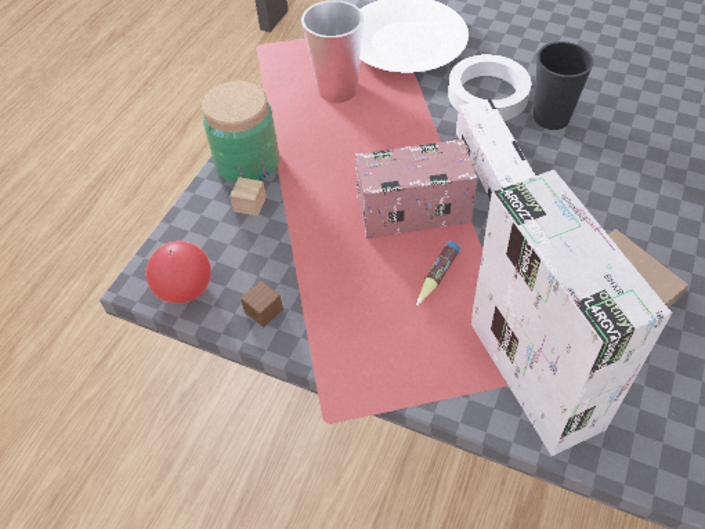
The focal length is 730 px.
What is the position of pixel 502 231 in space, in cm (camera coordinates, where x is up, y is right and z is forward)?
(2.7, 12.0, 57.4)

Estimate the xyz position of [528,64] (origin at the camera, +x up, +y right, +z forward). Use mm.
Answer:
(273, 240, 962)

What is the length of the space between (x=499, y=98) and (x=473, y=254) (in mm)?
258

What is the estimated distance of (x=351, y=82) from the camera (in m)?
0.908

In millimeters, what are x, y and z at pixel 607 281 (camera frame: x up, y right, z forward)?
(-12, 183, 512)

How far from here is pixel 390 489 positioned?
136.0 centimetres

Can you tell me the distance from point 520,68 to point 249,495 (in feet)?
2.975

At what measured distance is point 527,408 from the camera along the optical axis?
66.2 cm

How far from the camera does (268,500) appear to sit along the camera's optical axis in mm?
1360

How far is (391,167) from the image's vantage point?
2.482 ft

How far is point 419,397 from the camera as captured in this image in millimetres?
687

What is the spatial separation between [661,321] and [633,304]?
0.022 metres

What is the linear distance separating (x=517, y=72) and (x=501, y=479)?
2.582 feet

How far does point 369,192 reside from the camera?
2.420 ft

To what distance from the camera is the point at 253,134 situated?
790 millimetres

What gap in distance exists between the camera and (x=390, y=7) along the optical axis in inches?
40.28
